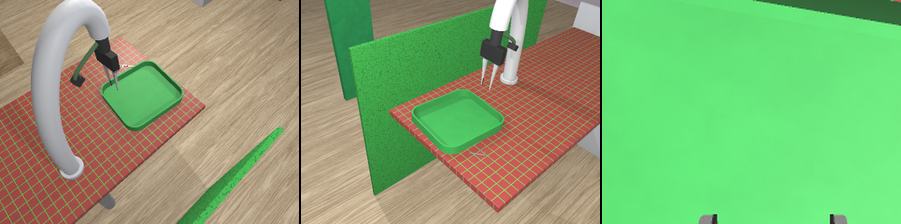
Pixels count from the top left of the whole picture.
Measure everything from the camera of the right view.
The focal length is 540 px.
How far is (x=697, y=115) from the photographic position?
0.319 meters

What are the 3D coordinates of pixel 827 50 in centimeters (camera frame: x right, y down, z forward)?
(4.0, -3.3, 28.9)

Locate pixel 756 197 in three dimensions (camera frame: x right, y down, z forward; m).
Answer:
(0.004, 0.054, 0.343)

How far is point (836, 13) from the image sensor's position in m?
0.244

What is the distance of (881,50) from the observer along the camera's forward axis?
0.284m

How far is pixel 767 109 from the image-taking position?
0.311 metres

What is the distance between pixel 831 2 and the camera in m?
0.257

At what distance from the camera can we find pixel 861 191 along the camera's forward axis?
0.330 metres

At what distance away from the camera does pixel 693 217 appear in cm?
35.7

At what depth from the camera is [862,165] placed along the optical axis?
321mm
